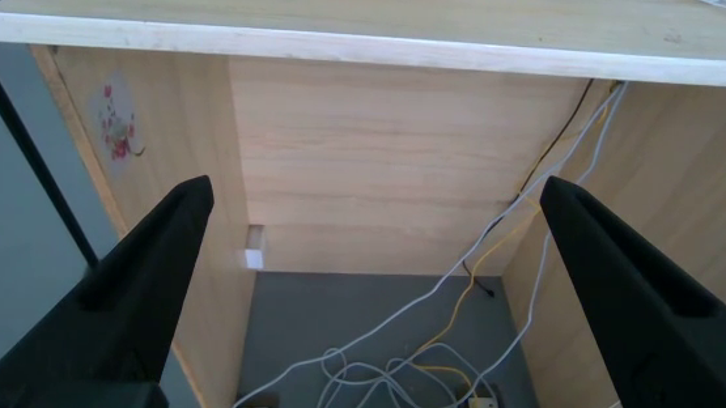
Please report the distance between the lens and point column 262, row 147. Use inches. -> 37.2 in
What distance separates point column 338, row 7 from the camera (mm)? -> 298 mm
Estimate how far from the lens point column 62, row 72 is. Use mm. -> 300 mm
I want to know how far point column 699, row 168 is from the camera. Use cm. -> 70.2 cm
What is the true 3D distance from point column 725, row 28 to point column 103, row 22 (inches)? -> 16.7 in
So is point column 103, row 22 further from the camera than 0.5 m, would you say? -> no
